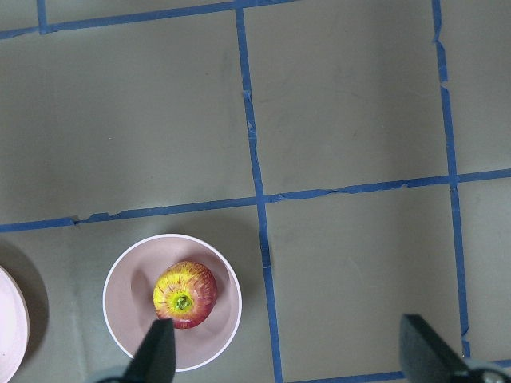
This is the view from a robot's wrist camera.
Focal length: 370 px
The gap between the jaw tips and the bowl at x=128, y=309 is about 32.8 cm.
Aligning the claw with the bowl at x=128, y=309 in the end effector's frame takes 16.3 cm left and 10.4 cm down.
